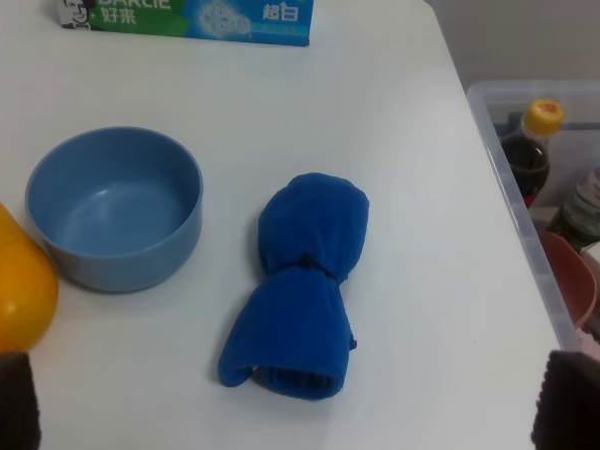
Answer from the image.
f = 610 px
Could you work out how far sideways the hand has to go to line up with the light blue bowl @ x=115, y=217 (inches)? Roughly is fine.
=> left: 4 in
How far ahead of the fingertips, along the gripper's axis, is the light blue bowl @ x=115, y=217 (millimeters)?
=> about 333 mm
